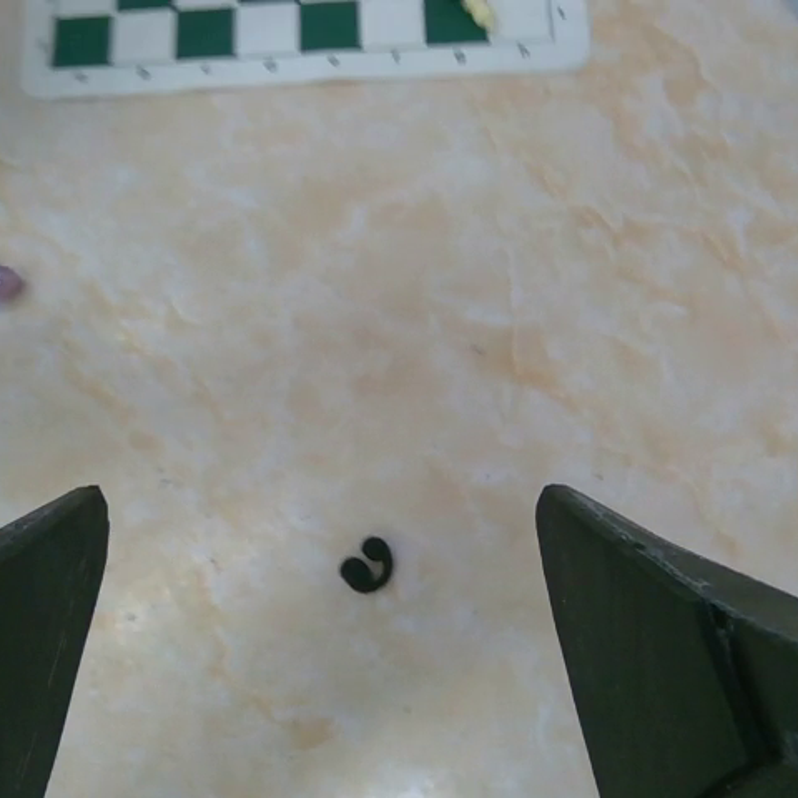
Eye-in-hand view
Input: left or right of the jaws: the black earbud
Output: right
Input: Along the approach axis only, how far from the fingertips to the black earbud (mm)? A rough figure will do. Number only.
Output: 80
